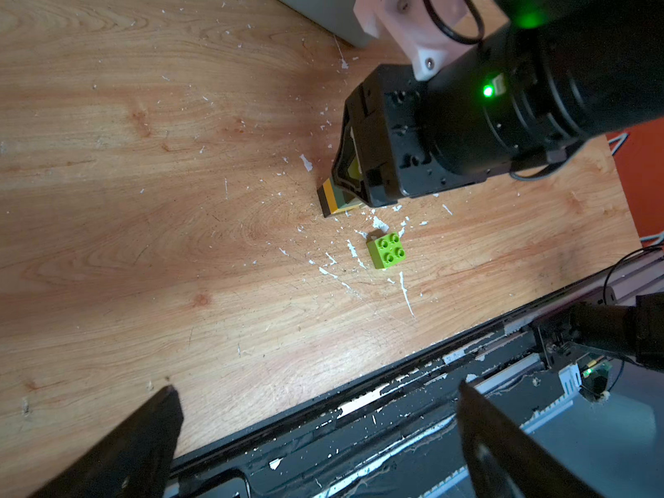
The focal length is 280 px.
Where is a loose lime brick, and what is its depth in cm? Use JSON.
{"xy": [387, 250], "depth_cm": 30.9}
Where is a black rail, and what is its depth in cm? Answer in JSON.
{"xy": [385, 413], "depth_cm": 30.4}
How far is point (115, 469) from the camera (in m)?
0.07
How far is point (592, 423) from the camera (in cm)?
39.8
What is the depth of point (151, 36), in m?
0.28
